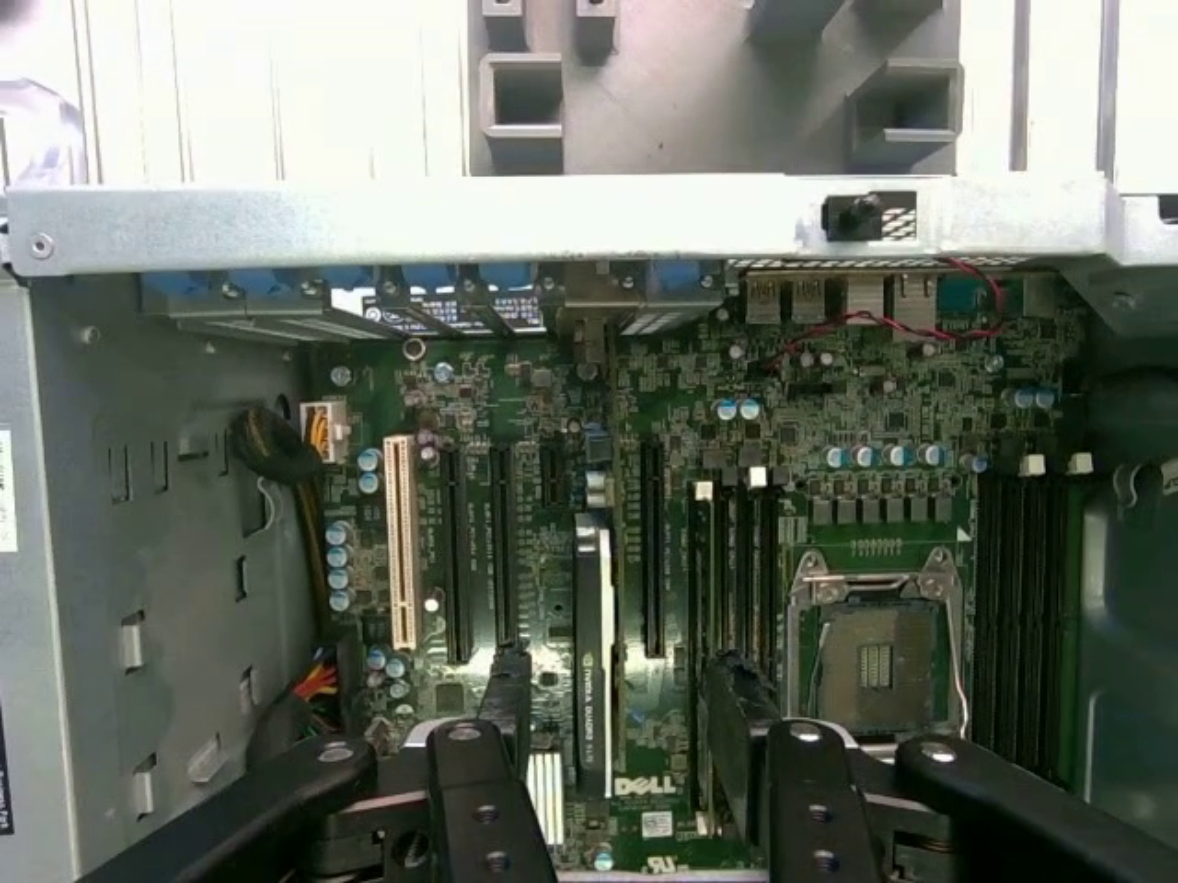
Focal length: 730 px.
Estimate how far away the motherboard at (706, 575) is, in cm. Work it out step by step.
Physical span ≈ 27.2 cm
Opposite edges: (341, 625), (978, 538)
Span in pixels = √((978 − 341)² + (625 − 538)²) = 643 px
Depth = focal length × physical span / span in pixels = 730 × 27.2 / 643 = 30.9 cm
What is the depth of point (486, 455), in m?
0.299
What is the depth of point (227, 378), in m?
0.234
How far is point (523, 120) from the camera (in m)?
0.292
